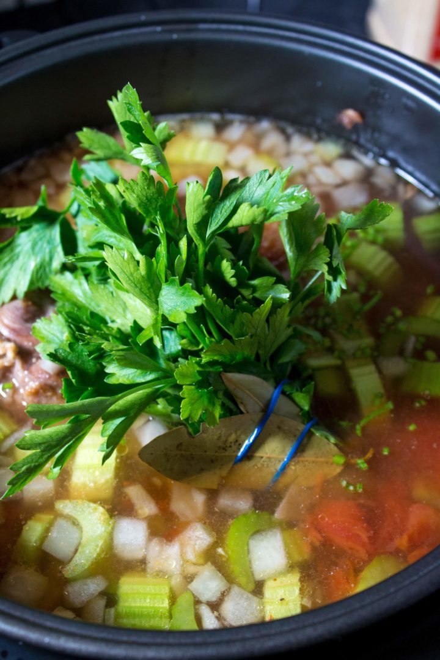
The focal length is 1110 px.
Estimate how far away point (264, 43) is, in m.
0.515
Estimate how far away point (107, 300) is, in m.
0.412
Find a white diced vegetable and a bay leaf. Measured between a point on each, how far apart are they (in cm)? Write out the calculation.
White diced vegetable: at (267, 553), depth ≈ 40.9 cm
Bay leaf: at (224, 448), depth ≈ 41.8 cm
Offset across the image ≈ 4.1 cm
Depth offset = 41.8 - 40.9 = 0.9 cm
Distance = √(offset across the image² + depth offset²) = √(4.1² + 0.9²) = 4.2 cm
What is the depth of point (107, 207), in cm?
39.4
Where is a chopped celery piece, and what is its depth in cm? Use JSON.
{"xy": [241, 545], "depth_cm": 41.1}
